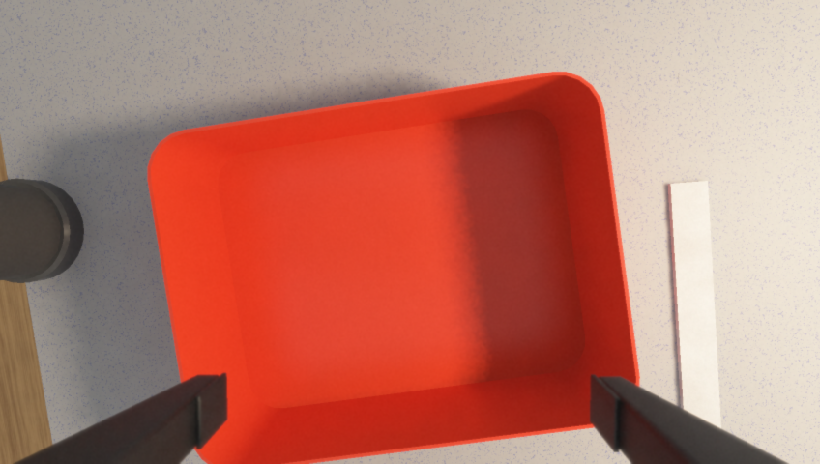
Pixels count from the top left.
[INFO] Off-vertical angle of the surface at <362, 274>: 90°
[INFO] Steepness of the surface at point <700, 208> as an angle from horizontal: 0°
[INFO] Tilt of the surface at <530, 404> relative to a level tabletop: 90°
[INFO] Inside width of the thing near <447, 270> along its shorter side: 22.7 centimetres
